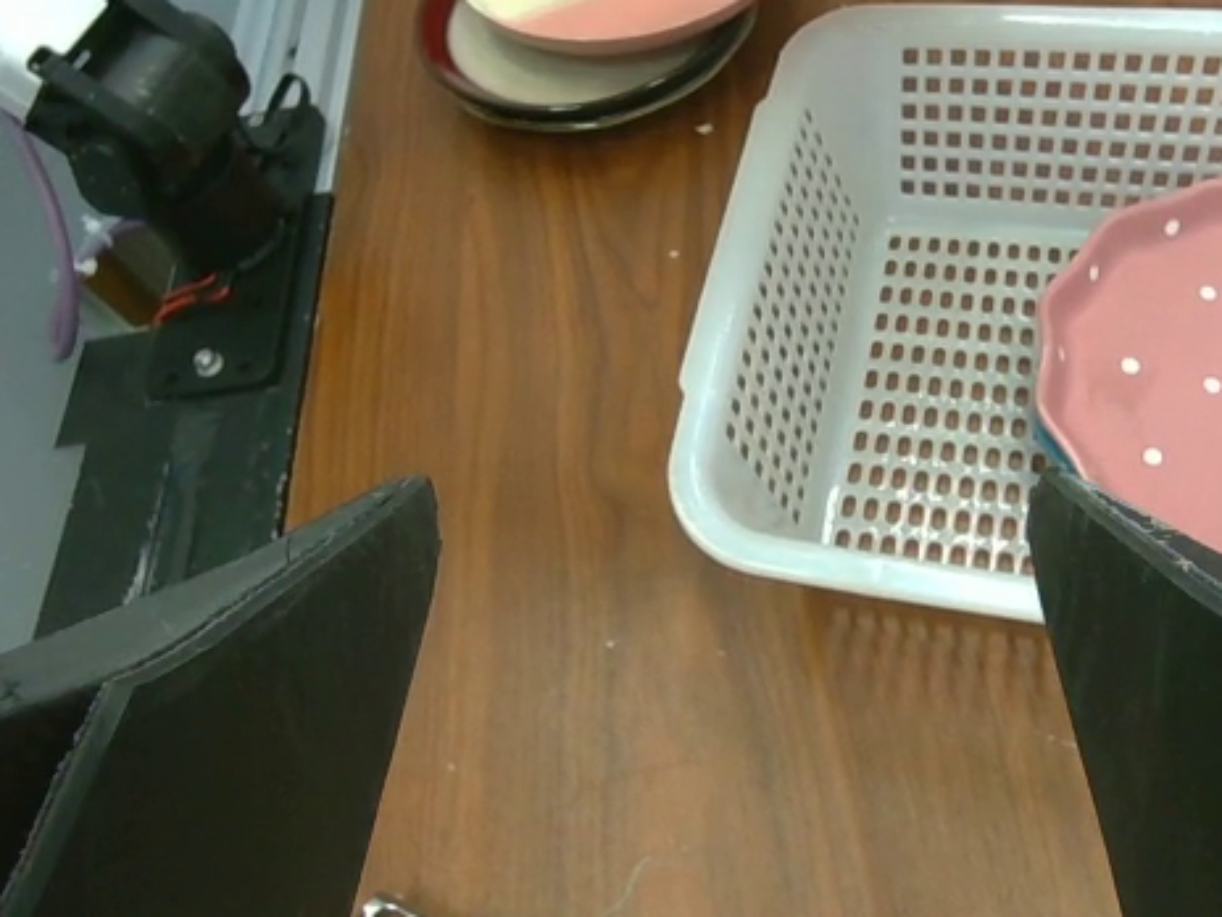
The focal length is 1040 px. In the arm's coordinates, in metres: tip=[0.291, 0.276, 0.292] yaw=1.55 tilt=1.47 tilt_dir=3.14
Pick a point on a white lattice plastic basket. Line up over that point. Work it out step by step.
White lattice plastic basket: pixel (938, 151)
Spot straight below the gripper: (838, 837)
Gap right in the picture ~ 0.064 m
Gap up in the picture ~ 0.288 m
Picture right, in the arm's axes = (cos(yaw), sin(yaw)) = (cos(1.55), sin(1.55)) = (0.021, 1.000)
Picture up, in the arm's axes = (-sin(yaw), cos(yaw)) = (-1.000, 0.021)
Move = gap right * picture right + gap up * picture up = 0.064 * (0.021, 1.000) + 0.288 * (-1.000, 0.021) = (-0.287, 0.070) m
Goal = tip + move = (0.291, 0.276) + (-0.287, 0.070) = (0.004, 0.346) m
Length of the move = sqrt((-0.287)**2 + 0.070**2) = 0.295 m
Lined up to begin with (within 0.02 m)? 0.295 >= 0.02, so no
